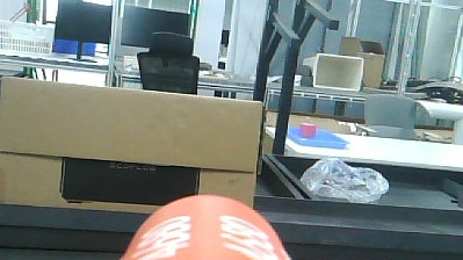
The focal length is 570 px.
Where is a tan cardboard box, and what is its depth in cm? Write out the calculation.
Location: (79, 146)
Edges: (121, 210), (132, 89)
Size in pixels = sqrt((132 - 121)^2 + (210 - 89)^2) = 121 px
Actual size: about 20.8 cm
Depth = focal length * actual size / size in pixels = 570 * 20.8 / 121 = 98.0 cm
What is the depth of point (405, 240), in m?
1.051
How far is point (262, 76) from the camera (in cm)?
193.0
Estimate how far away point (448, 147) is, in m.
2.539
